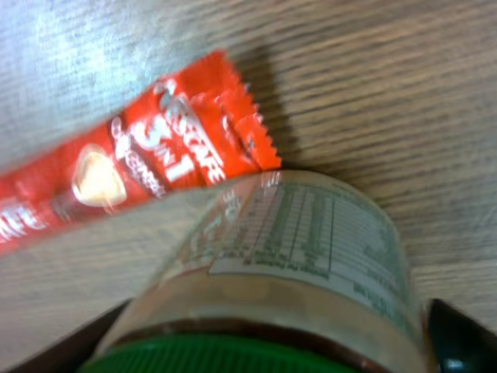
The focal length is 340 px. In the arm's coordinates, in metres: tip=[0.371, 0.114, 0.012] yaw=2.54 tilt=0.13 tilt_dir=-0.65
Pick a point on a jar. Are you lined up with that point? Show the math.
Jar: at (290, 263)
Where the gripper would land: (296, 258)
Offset right in the picture ≈ 0.004 m
Offset up in the picture ≈ 0.032 m
Picture right, in the arm's axes = (cos(yaw), sin(yaw)) = (cos(2.54), sin(2.54)) = (-0.824, 0.566)
Picture up, in the arm's axes = (-sin(yaw), cos(yaw)) = (-0.566, -0.824)
Move = offset right * picture right + offset up * picture up = 0.004 * (-0.824, 0.566) + 0.032 * (-0.566, -0.824) = (-0.021, -0.024) m
Target = tip + move = (0.371, 0.114) + (-0.021, -0.024) = (0.350, 0.090) m
Distance to move = sqrt((-0.021)^2 + (-0.024)^2) = 0.032 m
Lined up (within 0.02 m)? 0.032 >= 0.02, so no
